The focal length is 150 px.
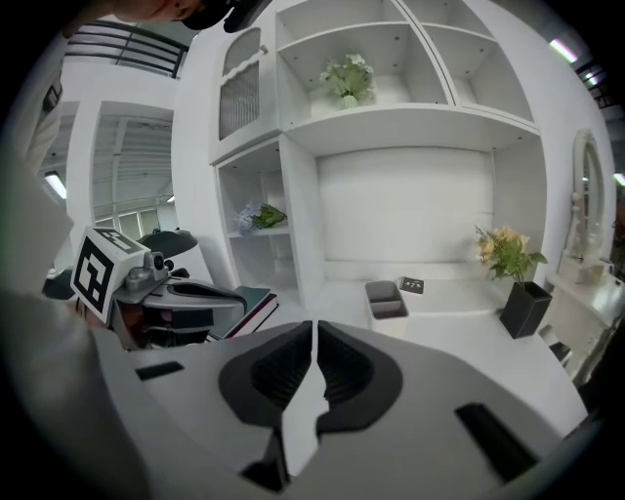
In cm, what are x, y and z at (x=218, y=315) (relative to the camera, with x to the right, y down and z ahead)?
(-9.8, 6.7, 12.6)

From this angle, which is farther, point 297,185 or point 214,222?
point 214,222

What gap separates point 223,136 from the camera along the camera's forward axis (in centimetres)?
35.9

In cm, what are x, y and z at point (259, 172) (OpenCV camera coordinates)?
(-24.0, -33.0, 56.9)

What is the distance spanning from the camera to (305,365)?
0.299 feet

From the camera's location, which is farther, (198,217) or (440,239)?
(198,217)

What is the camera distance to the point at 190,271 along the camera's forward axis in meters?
0.661

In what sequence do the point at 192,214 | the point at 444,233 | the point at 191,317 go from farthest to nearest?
the point at 192,214
the point at 444,233
the point at 191,317

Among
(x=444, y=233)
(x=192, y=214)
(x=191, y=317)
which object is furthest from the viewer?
(x=192, y=214)

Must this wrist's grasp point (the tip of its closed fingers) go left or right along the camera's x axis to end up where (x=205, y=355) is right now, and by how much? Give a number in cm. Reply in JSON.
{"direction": "left", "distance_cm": 3.9}

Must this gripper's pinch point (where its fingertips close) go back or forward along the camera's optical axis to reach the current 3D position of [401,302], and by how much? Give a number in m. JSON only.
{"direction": "forward", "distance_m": 0.220}

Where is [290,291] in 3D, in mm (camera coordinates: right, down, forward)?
(-97, 165, 559)

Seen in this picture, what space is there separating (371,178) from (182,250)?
961 mm

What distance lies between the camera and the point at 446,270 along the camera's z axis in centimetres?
45.5

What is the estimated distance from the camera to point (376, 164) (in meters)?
0.470

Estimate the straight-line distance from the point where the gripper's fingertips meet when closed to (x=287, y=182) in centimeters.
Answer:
33.2

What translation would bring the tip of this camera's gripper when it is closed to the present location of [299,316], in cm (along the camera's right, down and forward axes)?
(-4.1, 15.0, 31.1)

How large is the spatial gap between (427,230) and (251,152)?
64.5cm

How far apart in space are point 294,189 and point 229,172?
0.963 feet

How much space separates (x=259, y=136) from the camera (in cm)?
31.5

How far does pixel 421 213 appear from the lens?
18.18 inches

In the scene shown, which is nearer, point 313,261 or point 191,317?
point 191,317

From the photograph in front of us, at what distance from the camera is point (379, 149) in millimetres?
449

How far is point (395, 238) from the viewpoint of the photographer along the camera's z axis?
520mm

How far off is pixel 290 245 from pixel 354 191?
14.54 inches

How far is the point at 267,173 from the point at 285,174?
1.090 ft

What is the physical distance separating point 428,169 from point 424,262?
346 millimetres
